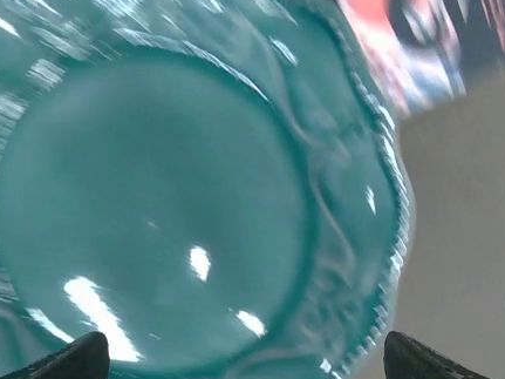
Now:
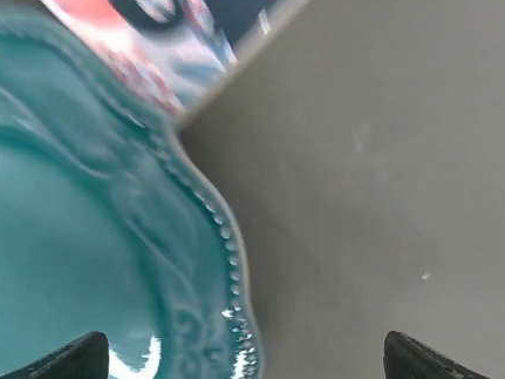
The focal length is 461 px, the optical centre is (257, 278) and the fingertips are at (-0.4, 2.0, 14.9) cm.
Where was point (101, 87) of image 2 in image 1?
[355, 71]
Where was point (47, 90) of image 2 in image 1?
[307, 59]
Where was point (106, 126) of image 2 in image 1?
[341, 101]
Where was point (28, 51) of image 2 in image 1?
[309, 24]
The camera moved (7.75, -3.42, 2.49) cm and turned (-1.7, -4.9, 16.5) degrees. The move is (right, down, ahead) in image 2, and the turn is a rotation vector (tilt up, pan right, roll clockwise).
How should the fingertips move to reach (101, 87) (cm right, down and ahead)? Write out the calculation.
Same point in image 1: (355, 71)
Lens distortion: small
With the camera's turn undone = (355, 71) rotated by (1.7, 4.9, -16.5) degrees = (331, 25)
Parallax in x = 331 - 101 = 230 px
Pixels from centre = 331 - 257 = 74 px
Depth = (focal length * move right - pixels from centre * move ahead) / parallax = (461 * 7.75 - 74 * 2.49) / 230 = (3572.75 - 184.26) / 230 = 3388.49 / 230 = 14.7 cm
Right of the camera = (x - centre x) * depth / focal length = (101 - 257) * 14.7 / 461 = -5.0 cm
Down from the camera = (y - centre y) * depth / focal length = (87 - 278) * 14.7 / 461 = -6.1 cm
Offset = (right, down, depth) - fingertips = (-5.0, -6.1, 14.7) - (-0.4, 2.0, 14.9) = (-4.6, -8.1, -0.2) cm
Would the fingertips close on that exact spot? no
